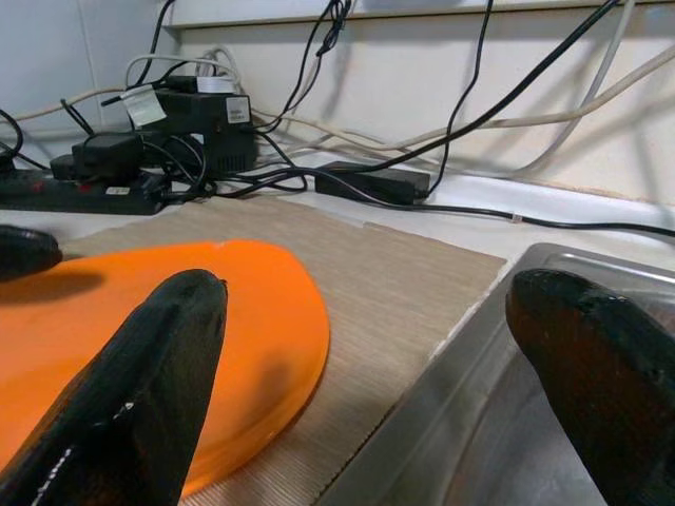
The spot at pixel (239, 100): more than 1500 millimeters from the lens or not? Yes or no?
No.
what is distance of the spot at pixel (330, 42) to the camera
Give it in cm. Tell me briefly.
Seen from the camera, the spot at pixel (330, 42) lies at a depth of 45.7 centimeters.
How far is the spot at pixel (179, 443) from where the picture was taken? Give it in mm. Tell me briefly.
Along the camera's viewing axis, the spot at pixel (179, 443) is 71 millimeters out.
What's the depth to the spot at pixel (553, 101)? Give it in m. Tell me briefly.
The depth of the spot at pixel (553, 101) is 0.416 meters.
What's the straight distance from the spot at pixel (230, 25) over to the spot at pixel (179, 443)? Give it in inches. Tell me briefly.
Straight-line distance, the spot at pixel (230, 25) to the spot at pixel (179, 443): 27.5 inches.
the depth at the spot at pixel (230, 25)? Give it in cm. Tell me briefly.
In camera coordinates, the spot at pixel (230, 25) has a depth of 64.3 centimeters.
